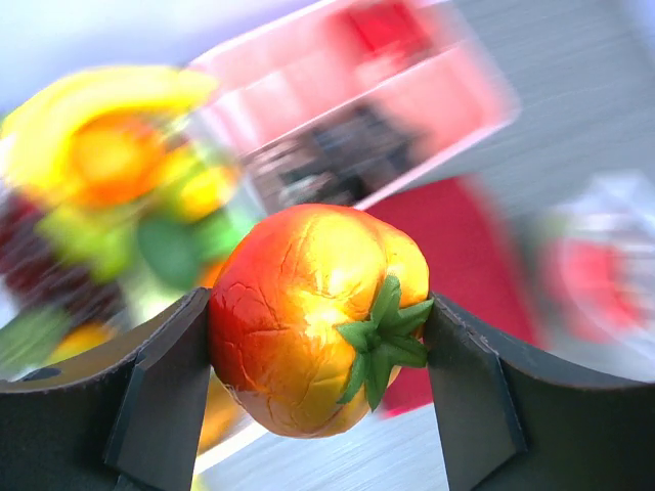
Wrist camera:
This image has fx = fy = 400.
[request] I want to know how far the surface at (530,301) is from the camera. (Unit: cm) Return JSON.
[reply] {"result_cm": 53.5}
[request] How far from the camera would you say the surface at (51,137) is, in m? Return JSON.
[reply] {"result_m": 0.327}
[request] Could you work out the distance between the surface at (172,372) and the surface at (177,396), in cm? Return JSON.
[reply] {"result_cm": 0.8}
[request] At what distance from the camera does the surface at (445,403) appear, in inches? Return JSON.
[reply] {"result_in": 4.6}
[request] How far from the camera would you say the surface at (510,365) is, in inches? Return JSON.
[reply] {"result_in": 3.1}
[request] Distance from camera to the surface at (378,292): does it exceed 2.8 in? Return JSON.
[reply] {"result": true}
